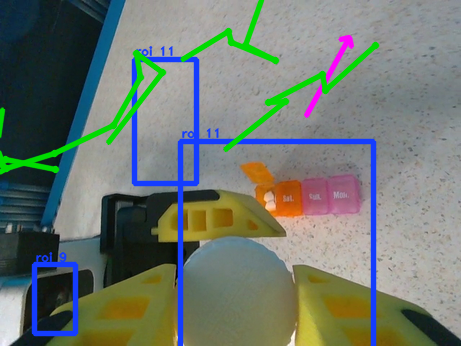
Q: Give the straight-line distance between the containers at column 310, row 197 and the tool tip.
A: Looks like 9 in.
